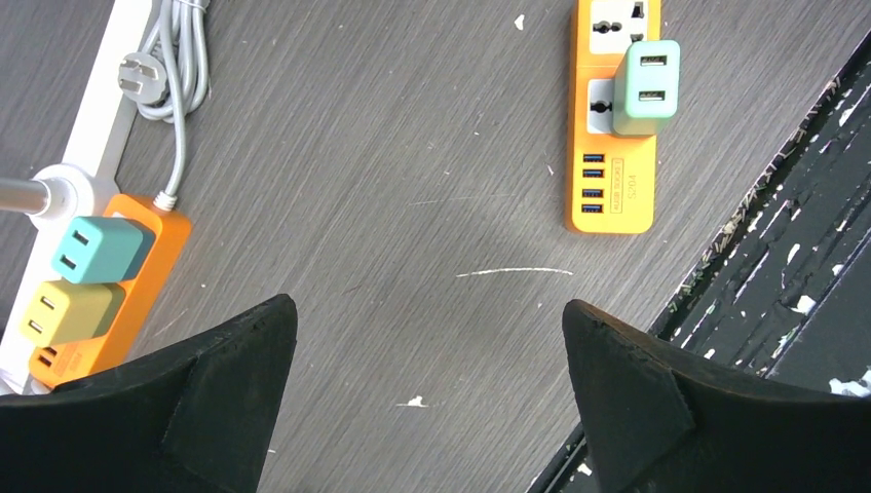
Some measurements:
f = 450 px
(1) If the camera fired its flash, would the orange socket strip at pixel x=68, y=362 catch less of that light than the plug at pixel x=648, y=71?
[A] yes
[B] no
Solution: A
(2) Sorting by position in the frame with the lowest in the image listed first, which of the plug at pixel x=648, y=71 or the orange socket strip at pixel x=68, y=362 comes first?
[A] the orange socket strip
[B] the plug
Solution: A
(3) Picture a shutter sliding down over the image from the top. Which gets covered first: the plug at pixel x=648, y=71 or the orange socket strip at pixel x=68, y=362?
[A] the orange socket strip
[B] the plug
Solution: B
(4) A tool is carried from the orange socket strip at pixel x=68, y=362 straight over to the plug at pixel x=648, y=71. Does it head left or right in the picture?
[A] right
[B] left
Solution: A
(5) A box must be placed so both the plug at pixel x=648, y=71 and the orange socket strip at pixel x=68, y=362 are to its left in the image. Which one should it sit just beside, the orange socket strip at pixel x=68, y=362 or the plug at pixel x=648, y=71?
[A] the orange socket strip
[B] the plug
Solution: B
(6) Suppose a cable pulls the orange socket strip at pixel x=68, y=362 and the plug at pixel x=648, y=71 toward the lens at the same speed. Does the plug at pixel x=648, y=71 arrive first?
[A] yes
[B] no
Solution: A
